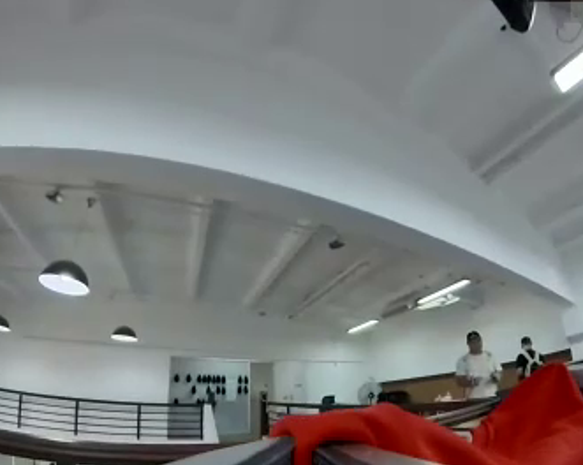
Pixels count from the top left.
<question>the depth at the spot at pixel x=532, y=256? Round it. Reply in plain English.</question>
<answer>3.0 meters from the camera.</answer>
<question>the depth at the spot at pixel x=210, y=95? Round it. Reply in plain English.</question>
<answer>1.8 meters from the camera.</answer>
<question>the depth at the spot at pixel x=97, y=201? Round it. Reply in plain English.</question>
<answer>3.5 meters from the camera.</answer>
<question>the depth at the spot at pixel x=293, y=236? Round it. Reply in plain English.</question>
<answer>4.7 meters from the camera.</answer>
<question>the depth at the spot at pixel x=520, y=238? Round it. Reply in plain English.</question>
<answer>3.0 meters from the camera.</answer>
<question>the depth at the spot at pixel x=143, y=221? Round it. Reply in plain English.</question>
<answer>4.1 meters from the camera.</answer>
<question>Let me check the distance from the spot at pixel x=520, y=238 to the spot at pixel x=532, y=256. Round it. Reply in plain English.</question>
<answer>That's roughly 0.3 meters.</answer>
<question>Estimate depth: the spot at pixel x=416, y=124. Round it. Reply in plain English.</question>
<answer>2.9 meters.</answer>
